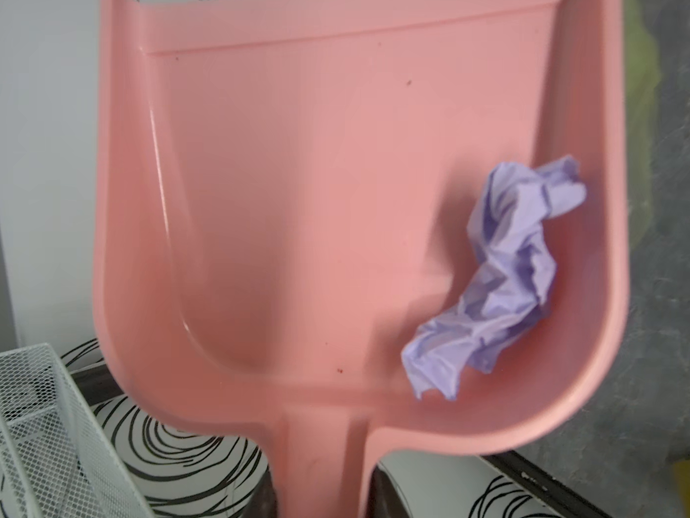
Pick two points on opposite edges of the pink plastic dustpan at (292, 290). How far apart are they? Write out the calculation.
Actual size ≈ 13.5 cm
Edge pixels: (94, 290), (627, 290)
Size in pixels = 627 - 94 = 533 px
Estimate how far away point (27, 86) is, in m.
0.288
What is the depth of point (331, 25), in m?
0.104
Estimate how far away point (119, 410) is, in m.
0.404
